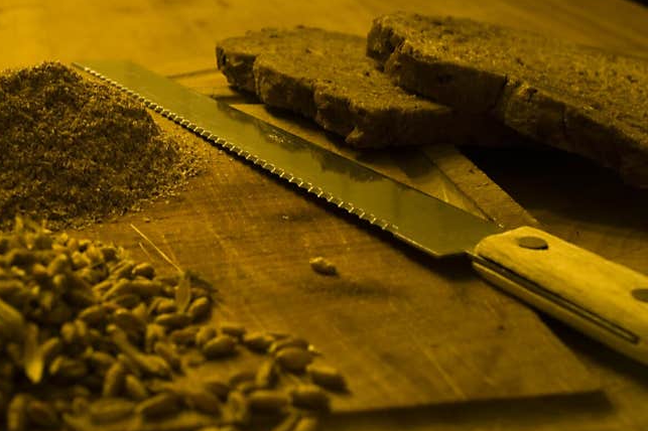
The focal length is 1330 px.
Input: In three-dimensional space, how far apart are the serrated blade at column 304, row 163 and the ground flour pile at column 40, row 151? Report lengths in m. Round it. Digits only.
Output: 0.08
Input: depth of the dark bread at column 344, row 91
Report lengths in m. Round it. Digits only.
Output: 0.42
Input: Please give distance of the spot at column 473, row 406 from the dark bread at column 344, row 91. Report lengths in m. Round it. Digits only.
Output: 0.13
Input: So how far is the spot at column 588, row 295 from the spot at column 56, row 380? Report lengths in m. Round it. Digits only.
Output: 0.13
